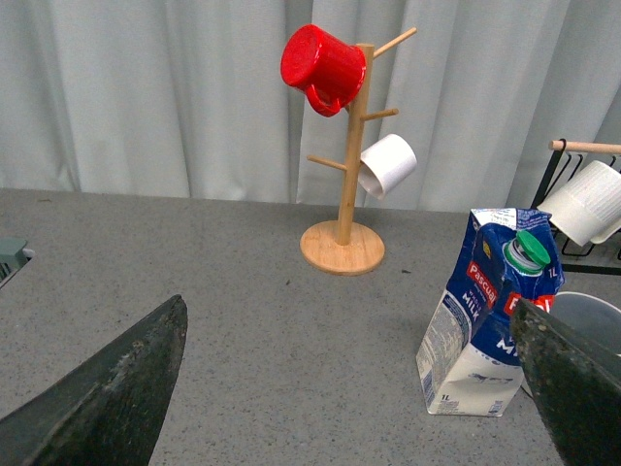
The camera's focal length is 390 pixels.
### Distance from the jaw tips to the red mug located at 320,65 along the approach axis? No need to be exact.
35 cm.

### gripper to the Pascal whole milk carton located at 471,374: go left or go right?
Right.

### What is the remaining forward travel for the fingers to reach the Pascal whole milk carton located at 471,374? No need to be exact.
15 cm.

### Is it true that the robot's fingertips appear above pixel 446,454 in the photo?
Yes.

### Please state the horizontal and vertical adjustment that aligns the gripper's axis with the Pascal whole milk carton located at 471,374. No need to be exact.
13 cm right, then 20 cm down.

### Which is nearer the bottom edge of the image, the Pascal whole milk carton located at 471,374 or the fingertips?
The Pascal whole milk carton located at 471,374.

